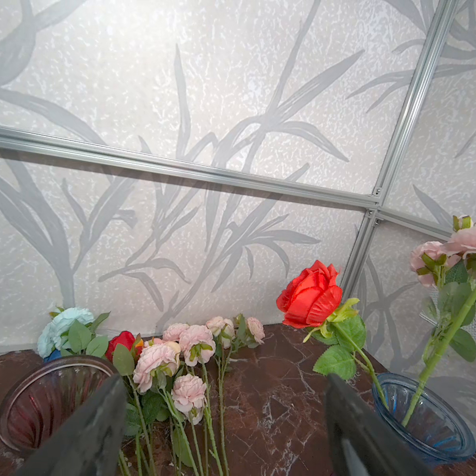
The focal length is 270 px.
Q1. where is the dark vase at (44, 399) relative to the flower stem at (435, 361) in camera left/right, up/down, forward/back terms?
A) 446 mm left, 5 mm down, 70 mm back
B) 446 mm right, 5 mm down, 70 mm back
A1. A)

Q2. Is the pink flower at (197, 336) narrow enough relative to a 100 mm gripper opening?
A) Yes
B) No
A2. A)

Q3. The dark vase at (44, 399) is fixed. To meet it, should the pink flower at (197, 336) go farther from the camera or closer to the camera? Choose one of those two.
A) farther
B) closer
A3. B)

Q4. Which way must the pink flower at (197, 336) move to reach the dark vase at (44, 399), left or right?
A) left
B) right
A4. A)

